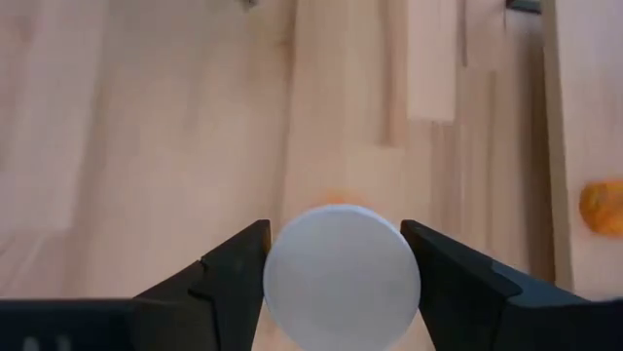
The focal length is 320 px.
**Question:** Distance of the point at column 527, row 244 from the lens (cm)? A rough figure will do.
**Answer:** Roughly 25 cm.

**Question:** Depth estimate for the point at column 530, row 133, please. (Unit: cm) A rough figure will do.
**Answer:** The camera is 27 cm from the point at column 530, row 133.

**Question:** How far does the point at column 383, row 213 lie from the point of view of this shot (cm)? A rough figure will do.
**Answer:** It's roughly 24 cm from the lens.

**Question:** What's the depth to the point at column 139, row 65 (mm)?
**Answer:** 229 mm, roughly.

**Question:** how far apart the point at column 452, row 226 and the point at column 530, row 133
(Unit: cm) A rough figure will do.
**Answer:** Close to 11 cm.

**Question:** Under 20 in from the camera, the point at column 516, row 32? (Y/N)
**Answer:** Y

